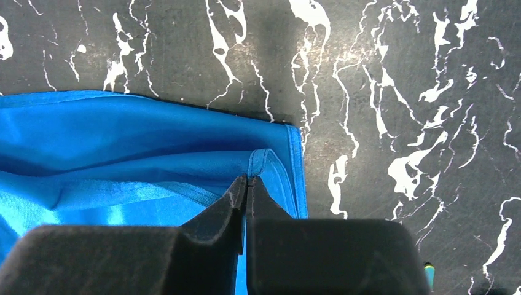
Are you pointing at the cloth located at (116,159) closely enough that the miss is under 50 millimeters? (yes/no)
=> No
